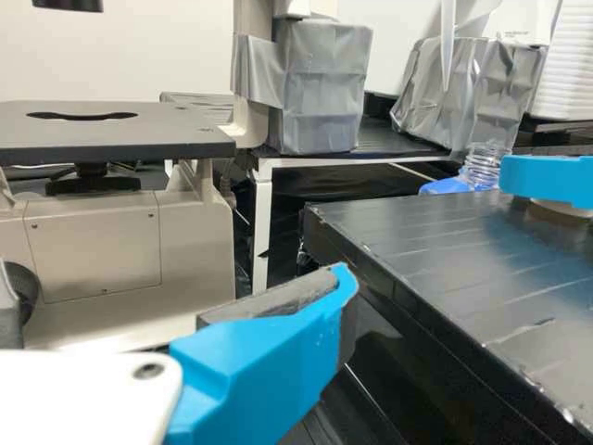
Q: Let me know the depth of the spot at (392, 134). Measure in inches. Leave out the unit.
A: 20.4
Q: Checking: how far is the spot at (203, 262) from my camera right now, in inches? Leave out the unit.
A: 13.8
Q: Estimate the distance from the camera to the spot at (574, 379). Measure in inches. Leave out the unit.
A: 5.0
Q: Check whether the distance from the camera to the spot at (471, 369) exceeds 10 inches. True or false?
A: false
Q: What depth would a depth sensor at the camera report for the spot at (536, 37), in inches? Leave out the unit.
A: 16.2
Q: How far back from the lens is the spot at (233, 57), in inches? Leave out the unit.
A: 13.7
